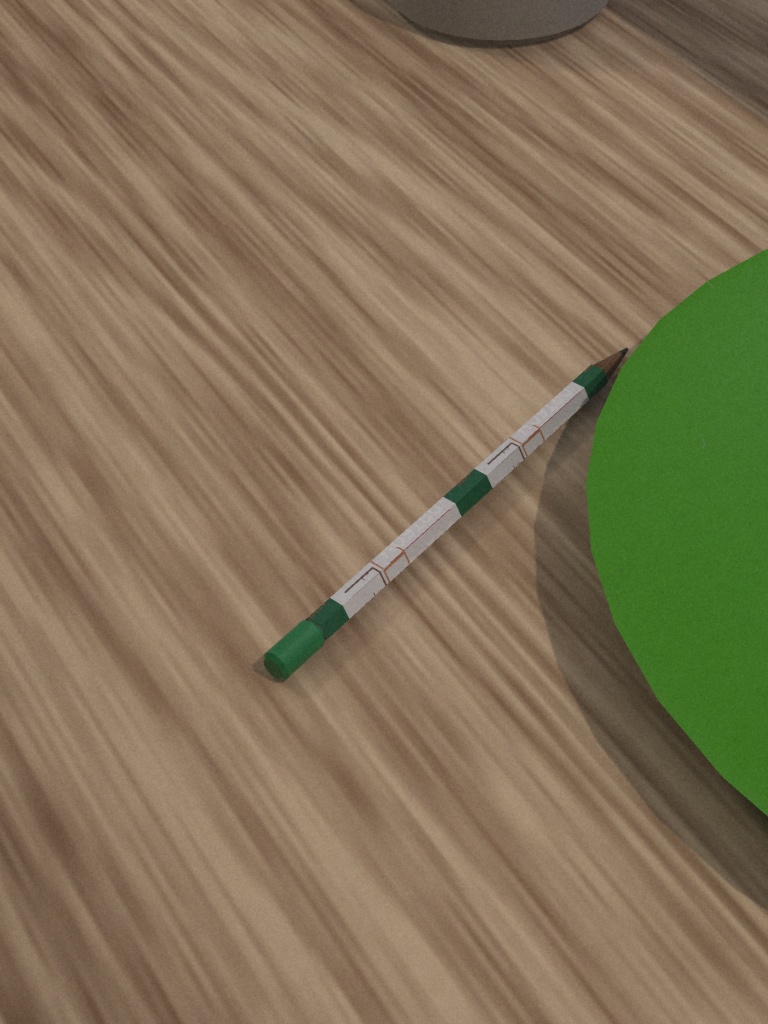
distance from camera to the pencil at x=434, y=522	377mm
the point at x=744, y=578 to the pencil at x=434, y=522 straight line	70mm
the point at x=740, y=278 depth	420mm
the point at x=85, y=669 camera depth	357mm
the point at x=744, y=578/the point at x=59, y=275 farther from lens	the point at x=59, y=275
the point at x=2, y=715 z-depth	348mm
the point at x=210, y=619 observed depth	367mm
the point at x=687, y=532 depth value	365mm
